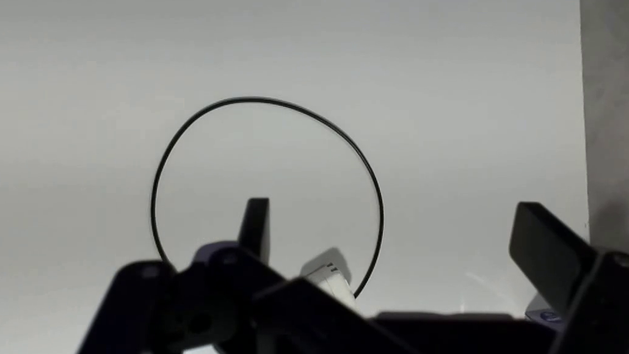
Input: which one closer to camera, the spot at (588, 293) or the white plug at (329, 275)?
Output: spot at (588, 293)
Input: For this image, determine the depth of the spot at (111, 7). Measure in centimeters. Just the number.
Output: 37.6
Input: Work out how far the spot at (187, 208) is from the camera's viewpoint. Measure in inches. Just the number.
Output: 16.7
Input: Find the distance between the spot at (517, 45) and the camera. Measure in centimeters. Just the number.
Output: 49.9
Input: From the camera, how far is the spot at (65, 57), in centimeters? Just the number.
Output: 37.3
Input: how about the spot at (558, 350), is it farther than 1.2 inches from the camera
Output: yes
